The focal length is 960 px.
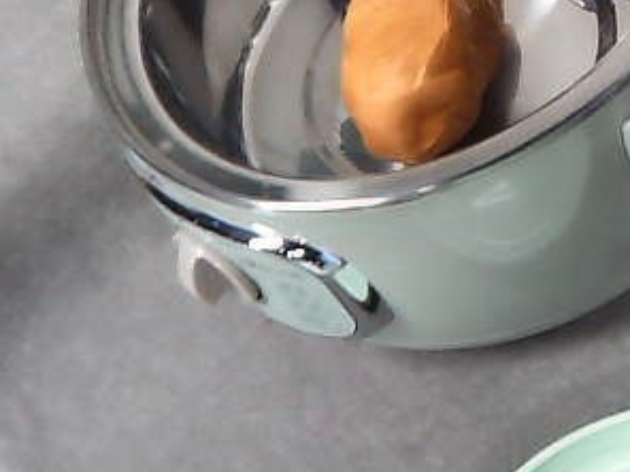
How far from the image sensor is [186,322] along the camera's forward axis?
0.46 m

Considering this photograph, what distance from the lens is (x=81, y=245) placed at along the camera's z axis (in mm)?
504

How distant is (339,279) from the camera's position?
31.9cm

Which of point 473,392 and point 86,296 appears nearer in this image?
point 473,392

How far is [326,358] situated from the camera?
41.8cm

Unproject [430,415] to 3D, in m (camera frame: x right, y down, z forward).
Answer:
(0.047, 0.073, 0.387)

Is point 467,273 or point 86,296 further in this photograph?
point 86,296

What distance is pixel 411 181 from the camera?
0.28m

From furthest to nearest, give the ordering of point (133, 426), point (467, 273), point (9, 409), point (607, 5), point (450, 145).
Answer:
1. point (9, 409)
2. point (133, 426)
3. point (607, 5)
4. point (450, 145)
5. point (467, 273)

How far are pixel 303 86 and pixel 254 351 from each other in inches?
4.81

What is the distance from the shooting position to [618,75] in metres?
0.27

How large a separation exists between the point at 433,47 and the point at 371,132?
4.0 cm

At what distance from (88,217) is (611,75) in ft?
1.04

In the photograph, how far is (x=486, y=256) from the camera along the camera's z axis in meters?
0.30

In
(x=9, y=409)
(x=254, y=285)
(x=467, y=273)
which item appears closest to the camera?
(x=467, y=273)

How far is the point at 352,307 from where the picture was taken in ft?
1.08

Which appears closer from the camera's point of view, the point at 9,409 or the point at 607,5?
the point at 607,5

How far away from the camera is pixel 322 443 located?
0.40m

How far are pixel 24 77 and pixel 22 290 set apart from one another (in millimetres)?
146

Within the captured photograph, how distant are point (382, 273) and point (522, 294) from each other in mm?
52

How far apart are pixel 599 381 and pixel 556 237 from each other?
0.293ft

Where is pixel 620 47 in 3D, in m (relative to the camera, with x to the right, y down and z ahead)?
(0.086, -0.053, 0.272)

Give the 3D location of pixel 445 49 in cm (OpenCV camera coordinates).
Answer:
(4.7, -6.6, 34.7)
